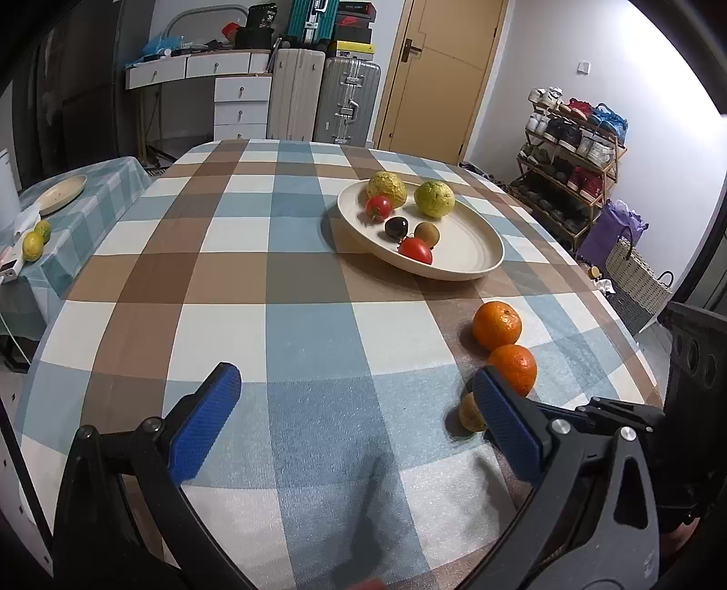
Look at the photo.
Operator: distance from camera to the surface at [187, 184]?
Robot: 32.5 centimeters
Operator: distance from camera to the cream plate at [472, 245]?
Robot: 32.5 centimeters
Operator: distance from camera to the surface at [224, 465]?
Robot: 11.2 centimeters
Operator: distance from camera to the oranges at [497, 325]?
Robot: 19.0 centimeters
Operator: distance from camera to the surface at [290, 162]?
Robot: 43.7 centimeters
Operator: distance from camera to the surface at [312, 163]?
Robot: 44.7 centimeters
